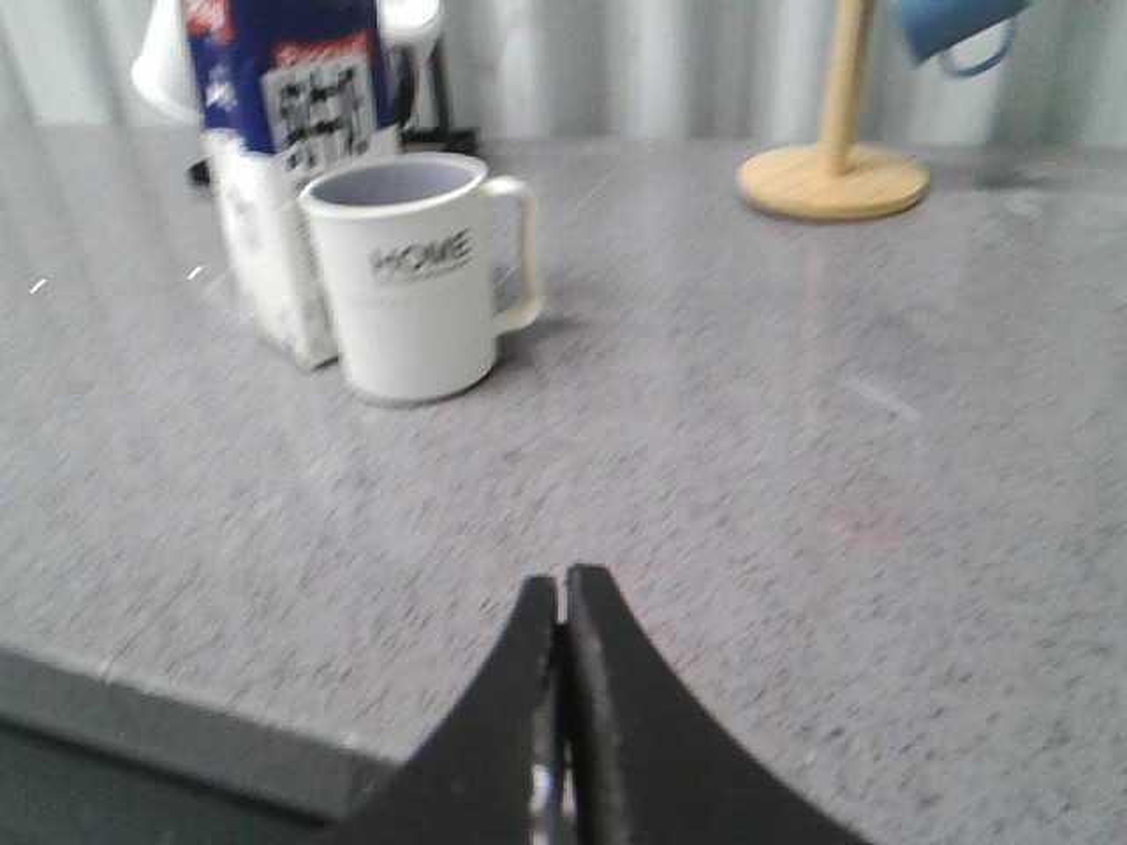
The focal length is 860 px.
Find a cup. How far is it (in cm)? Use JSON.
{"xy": [397, 224], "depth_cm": 36.4}
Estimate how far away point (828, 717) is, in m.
0.253
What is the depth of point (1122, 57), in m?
0.654
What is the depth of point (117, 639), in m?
0.302
